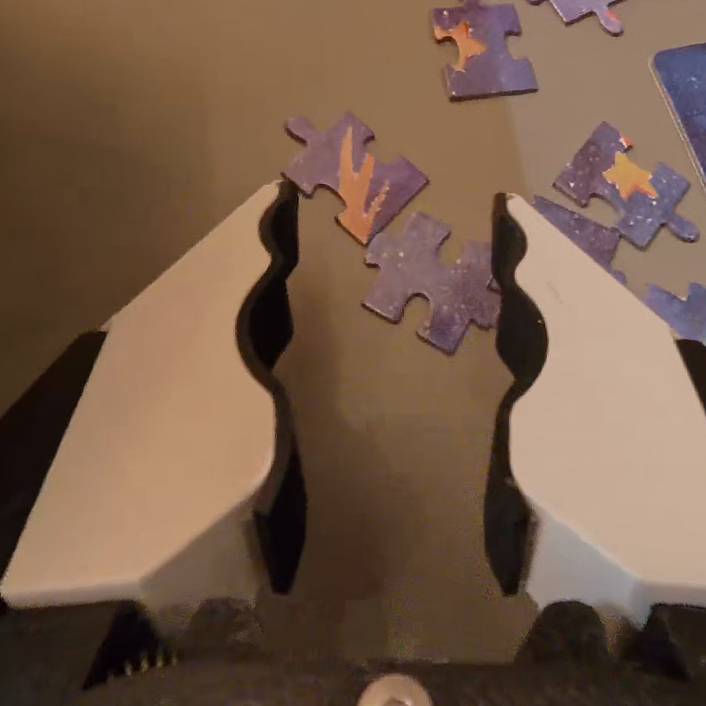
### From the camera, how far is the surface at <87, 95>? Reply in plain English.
The camera is separated from the surface at <87, 95> by 183 mm.

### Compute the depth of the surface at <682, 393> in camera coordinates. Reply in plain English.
The range from the camera to the surface at <682, 393> is 83 mm.

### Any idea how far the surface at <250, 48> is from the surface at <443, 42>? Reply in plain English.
distance from the surface at <250, 48> to the surface at <443, 42> is roughly 58 mm

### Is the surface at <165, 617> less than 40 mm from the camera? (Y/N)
N

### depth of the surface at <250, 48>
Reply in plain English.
The depth at the surface at <250, 48> is 187 mm.

